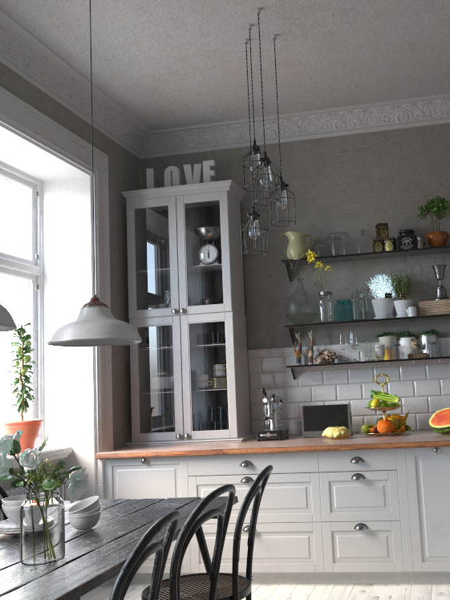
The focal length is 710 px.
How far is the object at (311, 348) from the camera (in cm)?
529.7
